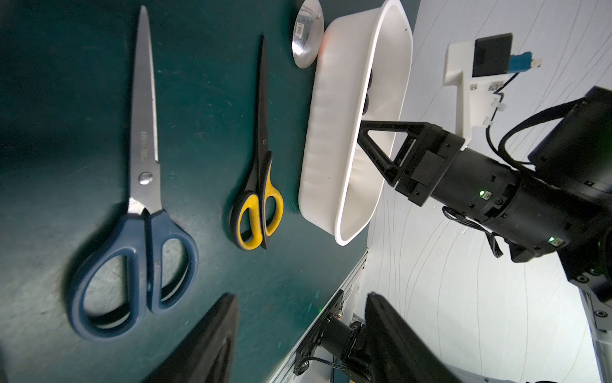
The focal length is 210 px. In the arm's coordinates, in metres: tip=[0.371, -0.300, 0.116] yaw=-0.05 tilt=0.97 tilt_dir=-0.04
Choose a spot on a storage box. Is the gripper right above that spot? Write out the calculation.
Storage box: at (325, 126)
Where the gripper would land: (184, 227)
Gap right in the picture ≈ 0.142 m
Gap up in the picture ≈ 0.042 m
Picture right, in the arm's axes = (cos(yaw), sin(yaw)) = (cos(-0.05), sin(-0.05)) = (0.999, -0.050)
Picture up, in the arm's axes = (-sin(yaw), cos(yaw)) = (0.050, 0.999)
Move = gap right * picture right + gap up * picture up = 0.142 * (0.999, -0.050) + 0.042 * (0.050, 0.999) = (0.144, 0.035) m
Goal = tip + move = (0.371, -0.300) + (0.144, 0.035) = (0.515, -0.265) m
Length of the move = sqrt(0.144^2 + 0.035^2) = 0.148 m
Lined up (within 0.02 m)? 0.148 >= 0.02, so no
